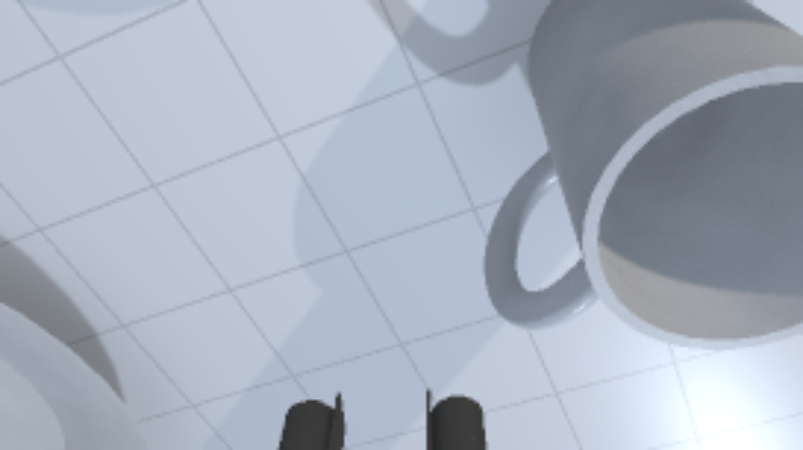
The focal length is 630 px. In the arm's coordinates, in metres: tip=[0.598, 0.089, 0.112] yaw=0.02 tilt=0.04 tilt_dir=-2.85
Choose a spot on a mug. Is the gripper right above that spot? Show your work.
Mug: pixel (722, 180)
Going straight down, the gripper lands at: (413, 135)
Offset right in the image ≈ 0.092 m
Offset up in the image ≈ 0.005 m, after correcting for the viewing angle (in raw pixels, the point is below the landing spot)
Image right, in the arm's axes = (cos(yaw), sin(yaw)) = (cos(0.02), sin(0.02)) = (1.000, 0.020)
Image up, in the arm's axes = (-sin(yaw), cos(yaw)) = (-0.020, 1.000)
Move = offset right · image right + offset up · image up = 0.092 · (1.000, 0.020) + 0.005 · (-0.020, 1.000) = (0.092, 0.007) m
Goal = tip + move = (0.598, 0.089) + (0.092, 0.007) = (0.690, 0.096) m
Distance to move = √(0.092² + 0.007²) = 0.092 m
Lined up (within 0.02 m)? 0.092 ≥ 0.02, so no
